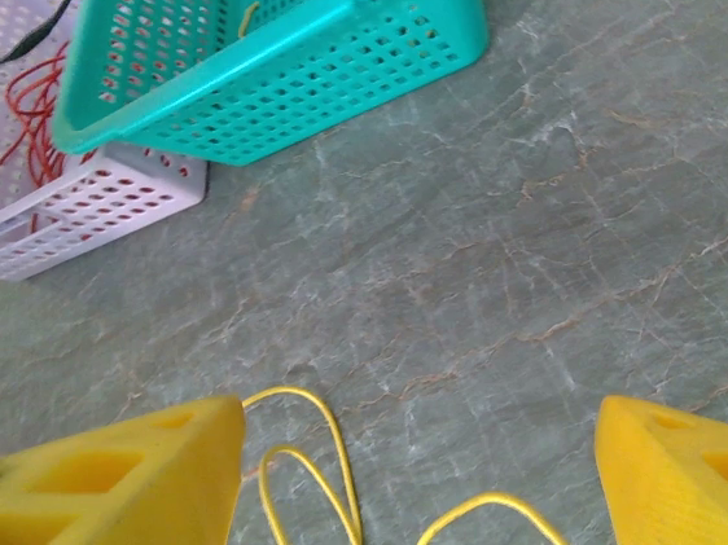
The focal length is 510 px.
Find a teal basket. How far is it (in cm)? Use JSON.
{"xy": [367, 14], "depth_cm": 22.1}
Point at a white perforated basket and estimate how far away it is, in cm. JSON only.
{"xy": [127, 188], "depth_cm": 32.9}
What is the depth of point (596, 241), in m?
0.225
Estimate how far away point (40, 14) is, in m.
0.543
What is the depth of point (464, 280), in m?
0.249
